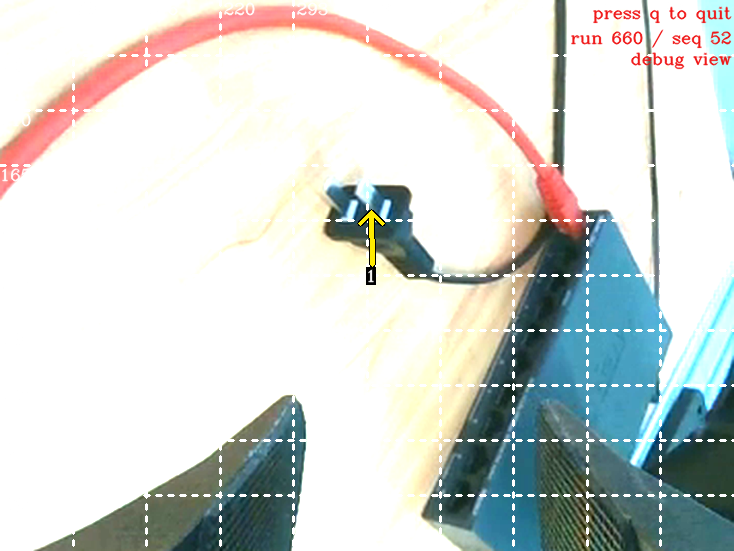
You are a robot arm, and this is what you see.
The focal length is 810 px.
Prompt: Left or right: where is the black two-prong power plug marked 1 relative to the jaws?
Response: left

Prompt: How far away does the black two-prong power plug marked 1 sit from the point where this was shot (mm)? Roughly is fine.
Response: 258

